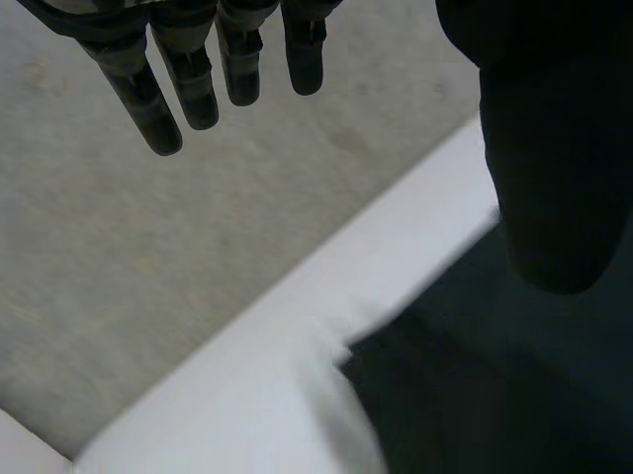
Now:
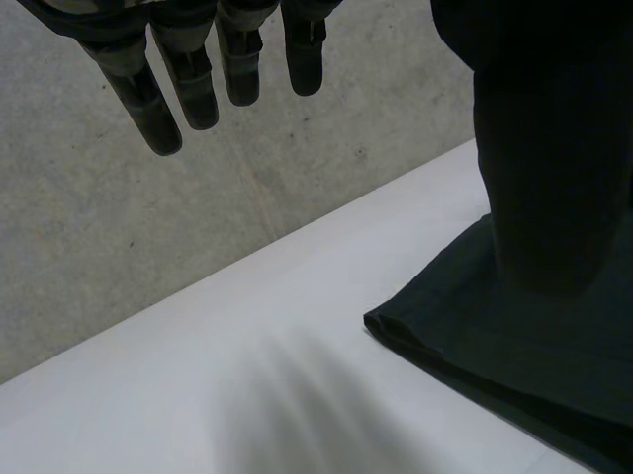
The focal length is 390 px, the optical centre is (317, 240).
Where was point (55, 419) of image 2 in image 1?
[200, 432]
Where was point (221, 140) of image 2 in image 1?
[289, 110]
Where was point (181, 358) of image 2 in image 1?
[313, 350]
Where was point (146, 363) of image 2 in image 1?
[275, 361]
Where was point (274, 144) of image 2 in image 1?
[345, 100]
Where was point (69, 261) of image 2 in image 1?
[169, 270]
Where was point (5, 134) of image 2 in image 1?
[81, 156]
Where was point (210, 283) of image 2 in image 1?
[312, 265]
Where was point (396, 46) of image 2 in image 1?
out of view
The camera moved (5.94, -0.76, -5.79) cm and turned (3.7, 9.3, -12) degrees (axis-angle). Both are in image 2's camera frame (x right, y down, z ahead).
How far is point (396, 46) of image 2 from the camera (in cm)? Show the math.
Same point in image 1: out of view, so can't triangulate
Depth by eye ≈ 71.5 cm
